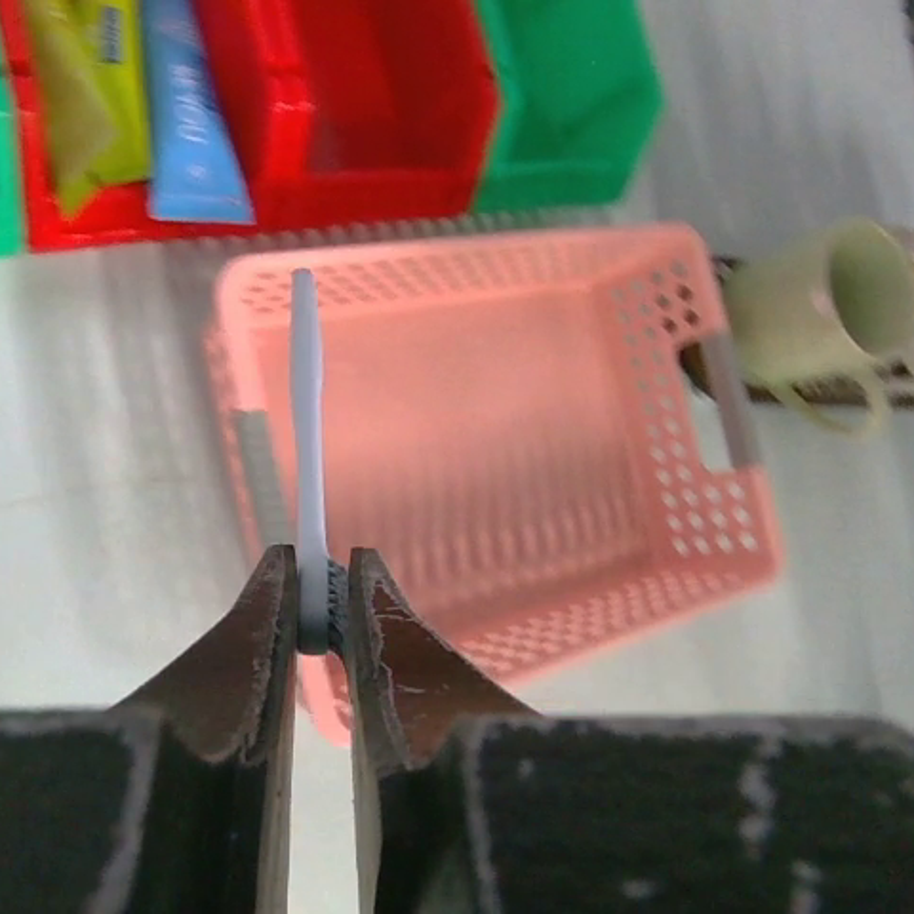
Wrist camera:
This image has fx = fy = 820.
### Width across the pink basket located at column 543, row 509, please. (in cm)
21.2 centimeters, roughly.

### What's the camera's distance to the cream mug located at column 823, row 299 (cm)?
Maybe 45.8 centimeters.

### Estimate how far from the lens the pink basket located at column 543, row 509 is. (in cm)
Roughly 49.2 centimeters from the viewpoint.

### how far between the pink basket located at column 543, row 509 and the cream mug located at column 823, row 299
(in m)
They're about 0.195 meters apart.

